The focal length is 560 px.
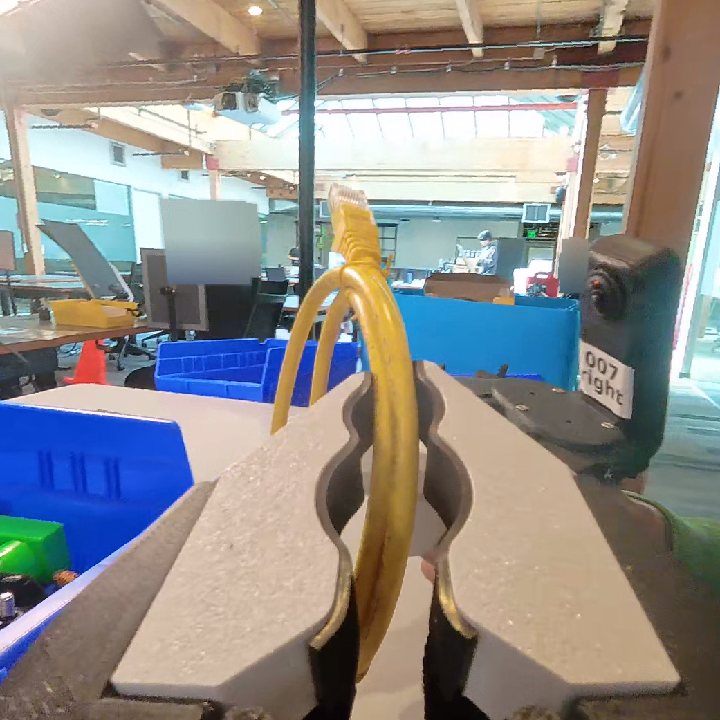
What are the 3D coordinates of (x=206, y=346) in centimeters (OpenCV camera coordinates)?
(-25.8, -1.5, 97.5)

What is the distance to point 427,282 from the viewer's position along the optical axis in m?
1.244

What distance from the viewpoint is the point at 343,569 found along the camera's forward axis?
0.076 metres

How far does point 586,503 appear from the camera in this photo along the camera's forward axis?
0.085 meters

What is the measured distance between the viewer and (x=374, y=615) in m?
0.120

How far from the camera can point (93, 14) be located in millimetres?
672

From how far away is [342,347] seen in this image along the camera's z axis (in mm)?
963

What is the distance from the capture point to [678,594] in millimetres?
68

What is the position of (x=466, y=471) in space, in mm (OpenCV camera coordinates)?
(18, 20, 93)

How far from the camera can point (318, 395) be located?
232mm

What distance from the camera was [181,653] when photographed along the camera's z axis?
0.212ft

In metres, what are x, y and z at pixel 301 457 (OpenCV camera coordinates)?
(-0.010, 0.018, 0.098)
